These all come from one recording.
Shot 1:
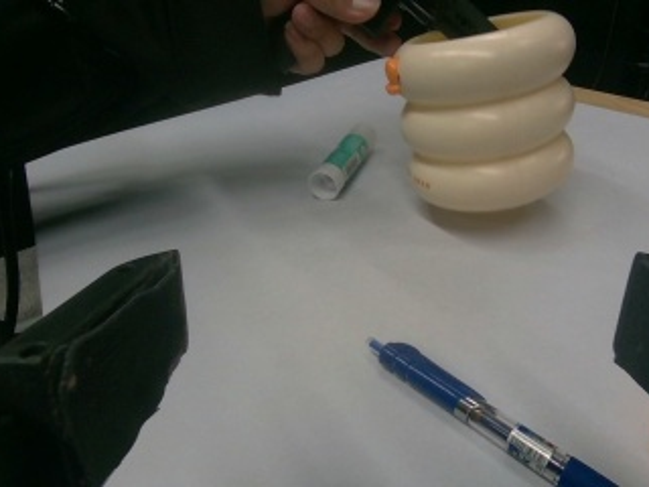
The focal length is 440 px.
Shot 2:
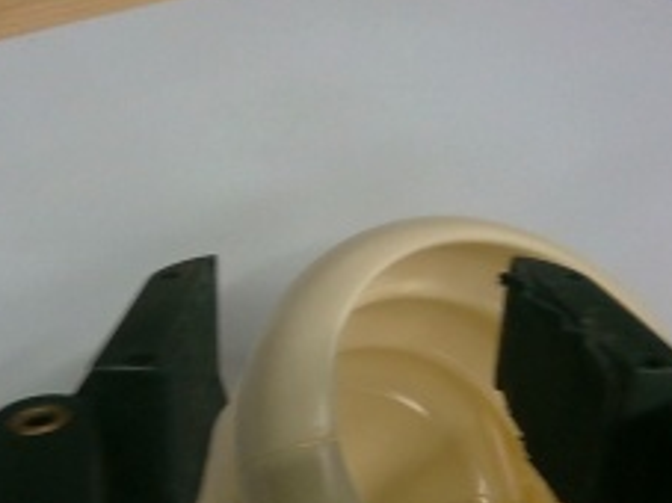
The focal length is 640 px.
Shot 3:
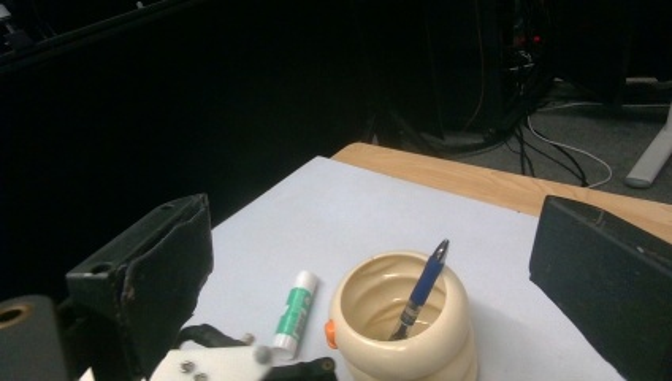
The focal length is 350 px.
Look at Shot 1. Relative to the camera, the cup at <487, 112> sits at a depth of 23 cm.
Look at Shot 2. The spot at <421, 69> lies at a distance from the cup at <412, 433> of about 19 cm.
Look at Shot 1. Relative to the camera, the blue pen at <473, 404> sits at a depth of 17 cm.
